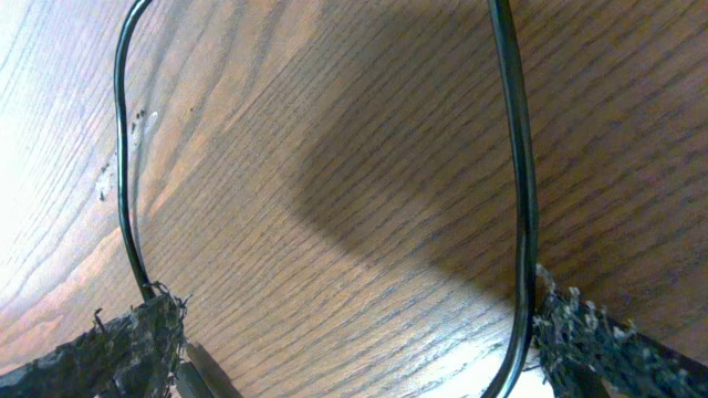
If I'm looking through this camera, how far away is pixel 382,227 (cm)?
Around 12.2 cm.
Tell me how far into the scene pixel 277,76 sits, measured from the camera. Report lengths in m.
I'd say 0.145 m.
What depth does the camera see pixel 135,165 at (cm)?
Its depth is about 20.2 cm.
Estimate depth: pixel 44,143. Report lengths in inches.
Roughly 10.5 in from the viewpoint.
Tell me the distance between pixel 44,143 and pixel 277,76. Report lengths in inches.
Looks like 9.3 in.
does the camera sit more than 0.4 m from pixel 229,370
no
